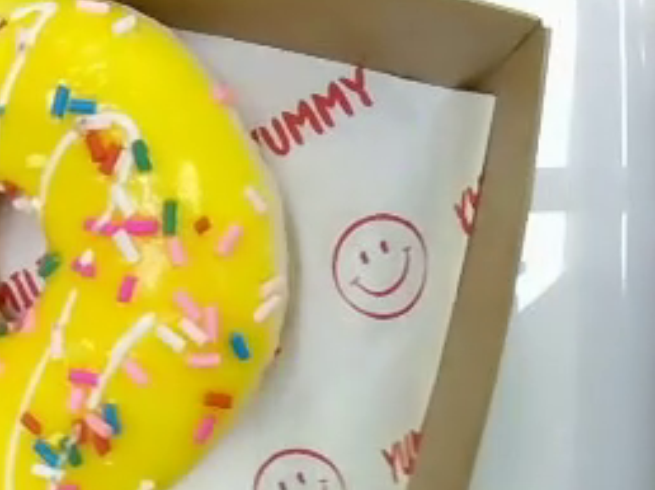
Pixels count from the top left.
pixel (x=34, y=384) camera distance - 136 mm
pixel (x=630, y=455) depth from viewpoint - 145 mm
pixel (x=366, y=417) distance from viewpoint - 158 mm
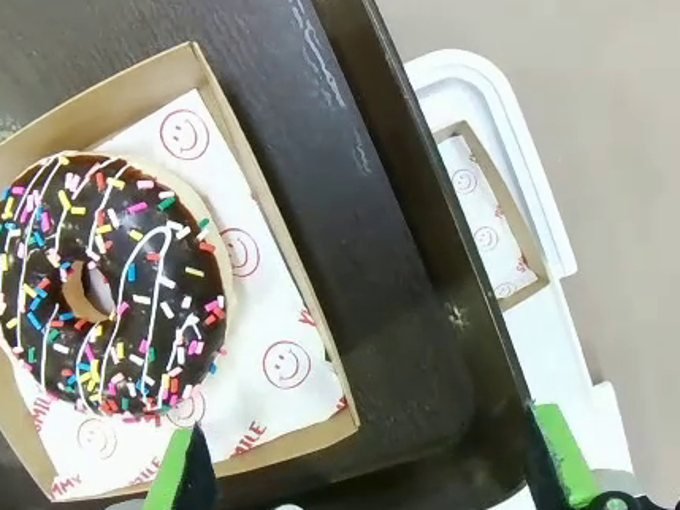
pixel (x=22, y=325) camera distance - 173 mm
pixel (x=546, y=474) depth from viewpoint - 114 mm
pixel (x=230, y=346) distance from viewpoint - 167 mm
